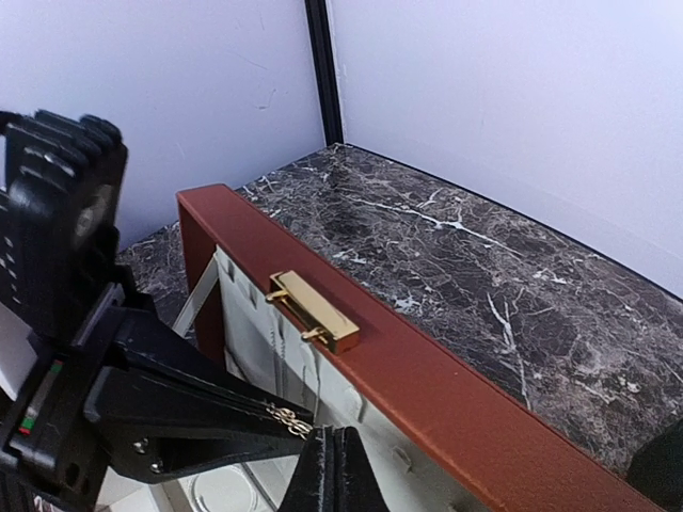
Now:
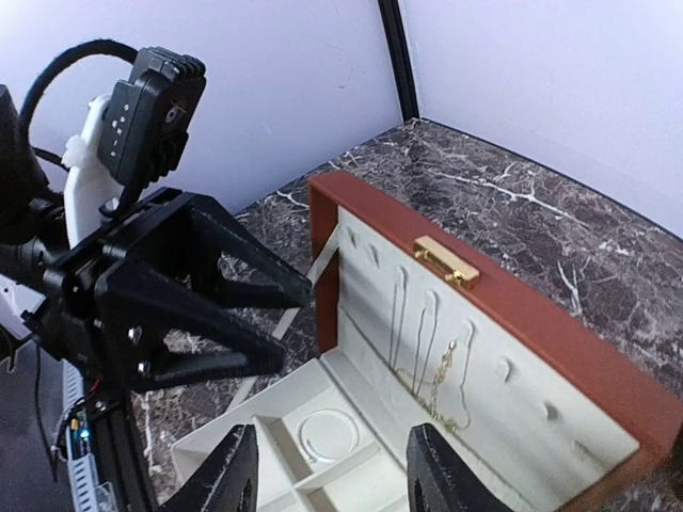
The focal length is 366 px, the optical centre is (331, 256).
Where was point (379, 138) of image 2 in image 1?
[298, 162]
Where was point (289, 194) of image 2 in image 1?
hidden
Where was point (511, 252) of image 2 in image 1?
[434, 284]
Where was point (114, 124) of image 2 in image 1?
moved
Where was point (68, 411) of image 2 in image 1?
out of view
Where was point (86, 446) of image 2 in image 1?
out of view
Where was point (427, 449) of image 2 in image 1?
on the gripper
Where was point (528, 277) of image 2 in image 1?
[454, 312]
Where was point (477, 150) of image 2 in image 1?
[401, 176]
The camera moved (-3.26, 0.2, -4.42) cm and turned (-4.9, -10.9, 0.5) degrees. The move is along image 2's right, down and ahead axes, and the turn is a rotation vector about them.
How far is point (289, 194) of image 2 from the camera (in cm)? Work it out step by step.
Match in image 1: hidden, so can't triangulate
Depth by eye: about 64.4 cm
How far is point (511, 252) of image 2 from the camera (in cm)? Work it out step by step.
Match in image 1: (434, 284)
Lens distortion: too large to triangulate
Depth by eye: about 42.1 cm
